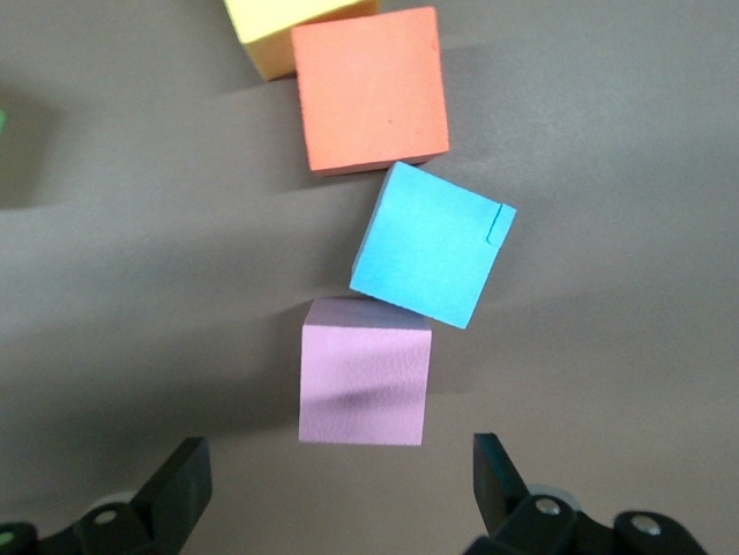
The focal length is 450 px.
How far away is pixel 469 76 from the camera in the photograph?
0.247m

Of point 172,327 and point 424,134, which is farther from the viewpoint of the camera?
point 172,327

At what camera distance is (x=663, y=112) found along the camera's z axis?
25.4 cm

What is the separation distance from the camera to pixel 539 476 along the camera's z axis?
292mm

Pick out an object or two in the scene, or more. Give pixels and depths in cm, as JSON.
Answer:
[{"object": "loose pink block", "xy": [365, 386], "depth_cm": 21.2}, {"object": "tilted light blue block", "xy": [432, 245], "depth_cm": 20.4}]

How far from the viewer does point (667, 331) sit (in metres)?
0.277

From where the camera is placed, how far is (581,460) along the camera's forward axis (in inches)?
11.45

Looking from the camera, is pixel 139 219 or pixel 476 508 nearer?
pixel 139 219

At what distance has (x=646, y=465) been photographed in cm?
29.3

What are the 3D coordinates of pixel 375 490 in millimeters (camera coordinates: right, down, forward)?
(2, 137, 290)

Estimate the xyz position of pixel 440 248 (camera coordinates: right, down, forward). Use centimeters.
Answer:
(3.1, -1.4, 20.4)

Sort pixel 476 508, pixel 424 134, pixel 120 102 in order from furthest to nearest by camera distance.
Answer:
pixel 476 508 → pixel 120 102 → pixel 424 134

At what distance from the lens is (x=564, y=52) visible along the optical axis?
0.810ft

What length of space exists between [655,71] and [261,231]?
24.1cm

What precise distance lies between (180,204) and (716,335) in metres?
0.336

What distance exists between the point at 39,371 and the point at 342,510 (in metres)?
0.207

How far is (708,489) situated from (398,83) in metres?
0.328

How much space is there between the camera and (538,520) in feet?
0.325
